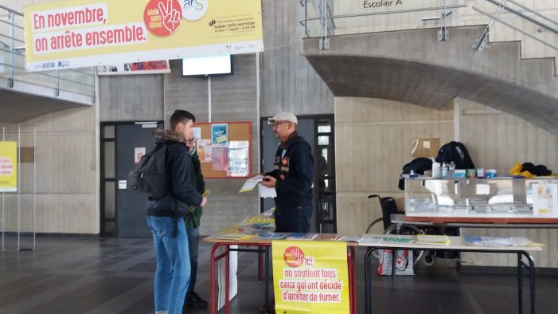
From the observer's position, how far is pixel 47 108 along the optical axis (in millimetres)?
9387

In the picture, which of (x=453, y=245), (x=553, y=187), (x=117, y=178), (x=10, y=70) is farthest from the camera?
(x=117, y=178)

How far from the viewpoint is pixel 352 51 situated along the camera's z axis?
5220 millimetres

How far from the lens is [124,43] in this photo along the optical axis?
522cm

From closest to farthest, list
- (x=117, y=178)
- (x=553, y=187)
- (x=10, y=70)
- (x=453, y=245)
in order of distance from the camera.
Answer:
(x=453, y=245), (x=553, y=187), (x=10, y=70), (x=117, y=178)

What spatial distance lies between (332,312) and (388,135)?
4722mm

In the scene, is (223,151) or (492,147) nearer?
(492,147)

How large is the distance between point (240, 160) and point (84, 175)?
328cm

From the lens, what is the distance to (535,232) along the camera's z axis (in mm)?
6306

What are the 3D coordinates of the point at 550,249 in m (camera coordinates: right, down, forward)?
(3.47, 1.18, 6.28)

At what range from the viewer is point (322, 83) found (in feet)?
28.5

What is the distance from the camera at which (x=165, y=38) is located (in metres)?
5.08

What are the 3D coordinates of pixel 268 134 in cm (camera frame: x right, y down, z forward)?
(-19, -42, 894)

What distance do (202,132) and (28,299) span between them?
14.7ft

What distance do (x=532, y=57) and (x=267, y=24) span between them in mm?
4918

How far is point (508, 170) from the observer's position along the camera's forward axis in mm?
6418

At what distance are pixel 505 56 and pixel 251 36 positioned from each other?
104 inches

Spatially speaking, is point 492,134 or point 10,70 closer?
point 492,134

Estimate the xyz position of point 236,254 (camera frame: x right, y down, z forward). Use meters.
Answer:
(-0.47, 1.05, 5.20)

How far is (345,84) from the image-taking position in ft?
22.9

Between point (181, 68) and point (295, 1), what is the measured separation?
2.49 meters

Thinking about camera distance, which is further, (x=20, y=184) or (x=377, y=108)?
(x=20, y=184)

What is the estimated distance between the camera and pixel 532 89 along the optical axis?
5.06 m
